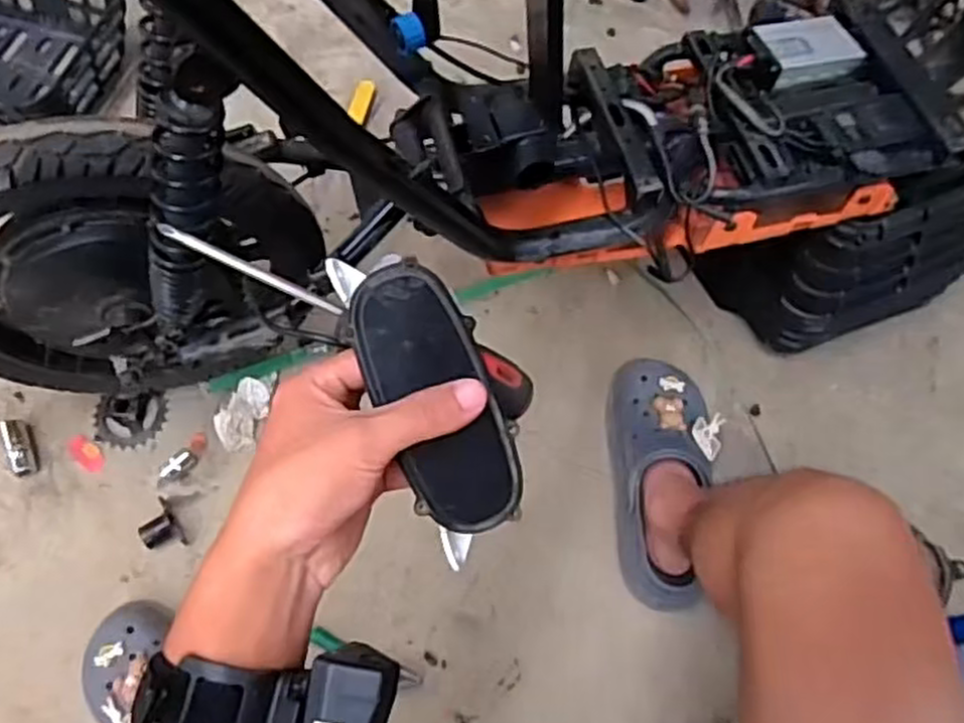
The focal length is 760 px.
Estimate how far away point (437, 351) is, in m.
0.348
